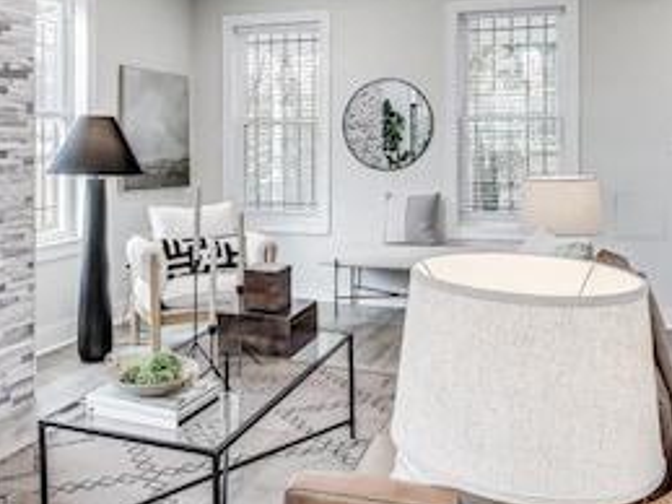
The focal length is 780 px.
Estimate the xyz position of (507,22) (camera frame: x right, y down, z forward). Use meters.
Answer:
(1.26, -1.71, 5.70)

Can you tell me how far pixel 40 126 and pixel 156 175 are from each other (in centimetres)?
117

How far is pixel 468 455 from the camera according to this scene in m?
0.98

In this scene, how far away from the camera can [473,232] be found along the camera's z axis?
584 centimetres

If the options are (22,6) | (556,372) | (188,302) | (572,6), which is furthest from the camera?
(572,6)

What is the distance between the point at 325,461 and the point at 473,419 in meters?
2.24

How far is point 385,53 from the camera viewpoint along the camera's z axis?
19.3 feet

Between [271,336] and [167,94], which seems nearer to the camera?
[271,336]

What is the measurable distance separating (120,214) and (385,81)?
2.21m

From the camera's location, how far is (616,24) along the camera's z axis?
211 inches

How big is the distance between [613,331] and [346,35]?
5.32 meters

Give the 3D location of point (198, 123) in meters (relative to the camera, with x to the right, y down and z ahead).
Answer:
(-1.14, -1.07, 6.34)

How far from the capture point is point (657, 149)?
537 centimetres

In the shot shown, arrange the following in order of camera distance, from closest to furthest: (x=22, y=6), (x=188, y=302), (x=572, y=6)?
(x=22, y=6) < (x=188, y=302) < (x=572, y=6)

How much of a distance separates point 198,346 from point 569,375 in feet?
8.59

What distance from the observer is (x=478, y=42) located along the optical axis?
19.0ft

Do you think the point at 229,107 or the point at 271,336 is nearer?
the point at 271,336

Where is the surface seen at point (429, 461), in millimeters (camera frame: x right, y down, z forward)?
(114, 257, 999)

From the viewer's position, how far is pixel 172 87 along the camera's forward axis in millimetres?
5935

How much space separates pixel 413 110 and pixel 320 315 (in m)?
1.69

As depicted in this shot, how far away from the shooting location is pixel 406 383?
41.1 inches

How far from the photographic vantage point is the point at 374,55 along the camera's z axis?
591 cm

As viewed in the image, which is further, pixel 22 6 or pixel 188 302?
pixel 188 302
